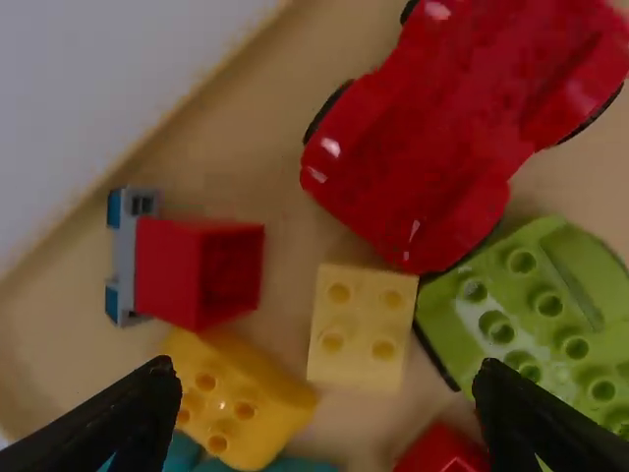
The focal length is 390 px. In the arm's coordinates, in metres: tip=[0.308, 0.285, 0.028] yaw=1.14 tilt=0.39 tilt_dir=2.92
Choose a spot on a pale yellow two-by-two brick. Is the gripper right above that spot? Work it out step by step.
Pale yellow two-by-two brick: at (362, 326)
Spot straight below the gripper: (333, 335)
Error right in the image: about 0.010 m
Error up in the image: about 0.003 m
Image right, in the arm's axes = (cos(yaw), sin(yaw)) = (cos(1.14), sin(1.14)) = (0.418, 0.909)
Image up, in the arm's axes = (-sin(yaw), cos(yaw)) = (-0.909, 0.418)
Move = error right * image right + error up * image up = 0.010 * (0.418, 0.909) + 0.003 * (-0.909, 0.418) = (0.001, 0.010) m
New position = tip + move = (0.308, 0.285) + (0.001, 0.010) = (0.309, 0.295) m
Distance to move = sqrt(0.001^2 + 0.010^2) = 0.010 m
Lined up (within 0.02 m)? 0.010 < 0.02, so yes
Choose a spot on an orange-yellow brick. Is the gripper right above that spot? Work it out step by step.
Orange-yellow brick: at (239, 397)
Spot straight below the gripper: (333, 335)
Error right in the image: about -0.033 m
Error up in the image: about -0.024 m
Image right, in the arm's axes = (cos(yaw), sin(yaw)) = (cos(1.14), sin(1.14)) = (0.418, 0.909)
Image up, in the arm's axes = (-sin(yaw), cos(yaw)) = (-0.909, 0.418)
Move = error right * image right + error up * image up = -0.033 * (0.418, 0.909) + (-0.024) * (-0.909, 0.418) = (0.008, -0.040) m
New position = tip + move = (0.308, 0.285) + (0.008, -0.040) = (0.316, 0.245) m
Distance to move = sqrt(0.008^2 + (-0.040)^2) = 0.041 m
Lined up (within 0.02 m)? 0.041 >= 0.02, so no
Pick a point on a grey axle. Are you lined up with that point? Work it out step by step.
Grey axle: at (127, 258)
Spot straight below the gripper: (333, 335)
Error right in the image: about -0.072 m
Error up in the image: about 0.025 m
Image right, in the arm's axes = (cos(yaw), sin(yaw)) = (cos(1.14), sin(1.14)) = (0.418, 0.909)
Image up, in the arm's axes = (-sin(yaw), cos(yaw)) = (-0.909, 0.418)
Move = error right * image right + error up * image up = -0.072 * (0.418, 0.909) + 0.025 * (-0.909, 0.418) = (-0.053, -0.055) m
New position = tip + move = (0.308, 0.285) + (-0.053, -0.055) = (0.255, 0.230) m
Distance to move = sqrt((-0.053)^2 + (-0.055)^2) = 0.076 m
Lined up (within 0.02 m)? 0.076 >= 0.02, so no
